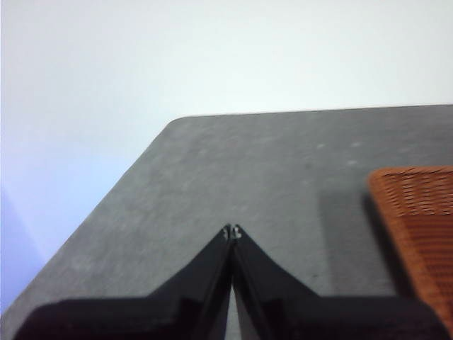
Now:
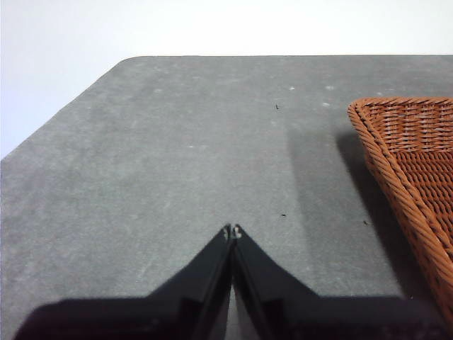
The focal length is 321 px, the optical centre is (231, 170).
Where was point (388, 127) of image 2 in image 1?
[407, 193]
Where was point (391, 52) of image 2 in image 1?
[417, 103]
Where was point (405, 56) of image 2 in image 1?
[431, 107]
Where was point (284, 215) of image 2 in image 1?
[315, 276]
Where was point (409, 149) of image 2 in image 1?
[428, 212]
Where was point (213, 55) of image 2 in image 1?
[249, 113]
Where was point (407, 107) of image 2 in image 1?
[423, 175]
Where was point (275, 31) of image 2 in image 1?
[305, 90]
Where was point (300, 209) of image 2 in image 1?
[328, 270]
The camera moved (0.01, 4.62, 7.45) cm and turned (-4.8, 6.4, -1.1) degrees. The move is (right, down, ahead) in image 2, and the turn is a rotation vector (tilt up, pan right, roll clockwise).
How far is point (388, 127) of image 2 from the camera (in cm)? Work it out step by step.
In image 1: (407, 193)
Lens distortion: small
With the camera's turn undone = (407, 193) rotated by (4.8, -6.4, 1.1) degrees = (362, 168)
Parallax in y = 168 - 127 = 41 px
Pixels from centre = 168 - 170 = -2 px
Depth = (focal length · move down - pixels from centre · move ahead) / parallax = (321 · 4.62 - (-2) · 7.45) / 41 = (1483.02 - (-14.9)) / 41 = 1497.92 / 41 = 36.5 cm
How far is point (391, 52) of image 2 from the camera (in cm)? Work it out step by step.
In image 1: (417, 103)
Lens distortion: small
With the camera's turn undone = (417, 103) rotated by (4.8, -6.4, 1.1) degrees = (376, 82)
Parallax in y = 82 - 52 = 30 px
Pixels from centre = 82 - 170 = -88 px
Depth = (focal length · move down - pixels from centre · move ahead) / parallax = (321 · 4.62 - (-88) · 7.45) / 30 = (1483.02 - (-655.6)) / 30 = 2138.62 / 30 = 71.3 cm
